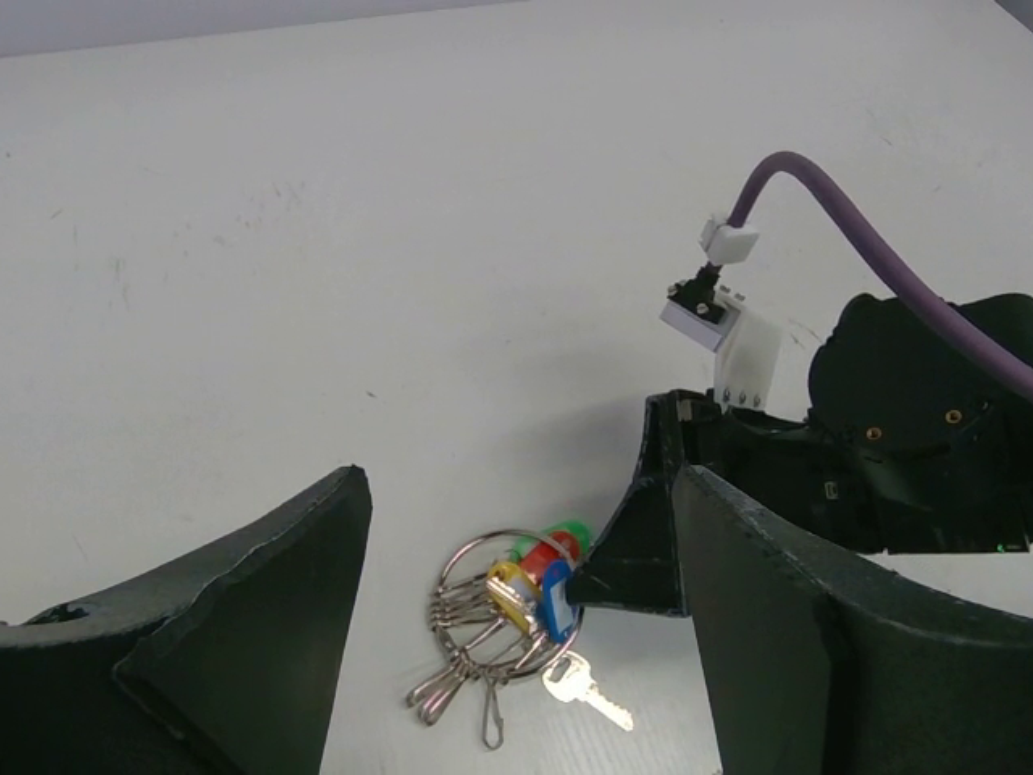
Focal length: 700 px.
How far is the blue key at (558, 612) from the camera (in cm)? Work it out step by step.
Actual size: about 4.2 cm
Edge pixels: (553, 563), (562, 642)
Size in the image = sqrt((562 - 553)^2 + (642 - 563)^2) = 80 px
Depth = focal length * actual size / size in the image = 700 * 4.2 / 80 = 36.8 cm
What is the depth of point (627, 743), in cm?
35.9
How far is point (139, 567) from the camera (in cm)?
38.7
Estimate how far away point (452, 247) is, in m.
0.532
